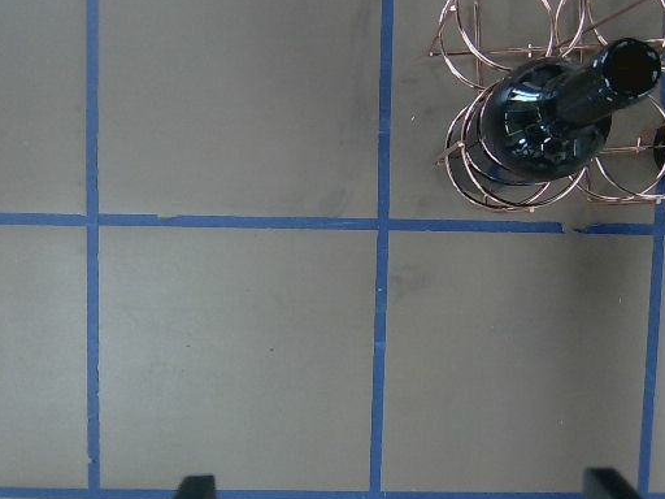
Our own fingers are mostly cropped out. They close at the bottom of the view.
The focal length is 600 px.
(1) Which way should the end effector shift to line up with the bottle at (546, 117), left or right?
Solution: Right, judging by the image.
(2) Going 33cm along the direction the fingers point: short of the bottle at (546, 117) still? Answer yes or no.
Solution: no
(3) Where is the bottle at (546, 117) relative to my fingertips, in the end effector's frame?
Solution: Shift 9.2cm right, 12.2cm up and 17.4cm forward.
